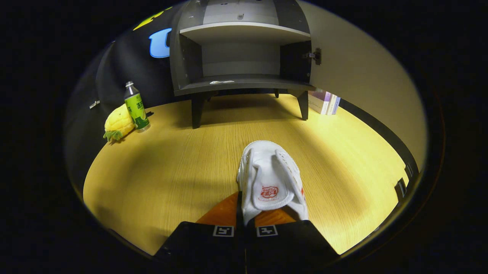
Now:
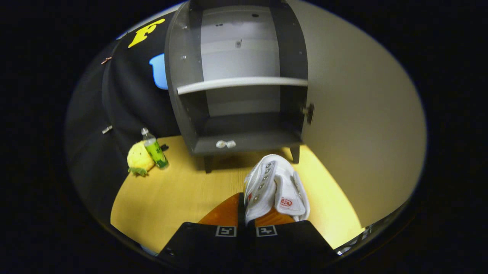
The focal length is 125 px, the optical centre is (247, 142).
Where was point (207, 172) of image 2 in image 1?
[194, 127]
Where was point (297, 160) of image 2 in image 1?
[306, 114]
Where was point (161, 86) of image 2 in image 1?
[156, 56]
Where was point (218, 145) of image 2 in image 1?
[212, 83]
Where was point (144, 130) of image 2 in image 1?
[129, 83]
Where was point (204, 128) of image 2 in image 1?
[197, 80]
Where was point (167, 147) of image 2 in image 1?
[152, 113]
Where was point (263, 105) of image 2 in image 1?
[262, 67]
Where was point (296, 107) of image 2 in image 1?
[301, 58]
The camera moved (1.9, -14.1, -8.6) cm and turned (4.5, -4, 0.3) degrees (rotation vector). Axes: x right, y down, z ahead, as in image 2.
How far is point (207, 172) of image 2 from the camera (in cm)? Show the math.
Match in image 1: (194, 127)
Lens distortion: too large to triangulate
Depth by eye ≈ 40.7 cm
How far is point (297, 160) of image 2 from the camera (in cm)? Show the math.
Match in image 1: (306, 114)
Lens distortion: too large to triangulate
Depth by eye ≈ 41.8 cm
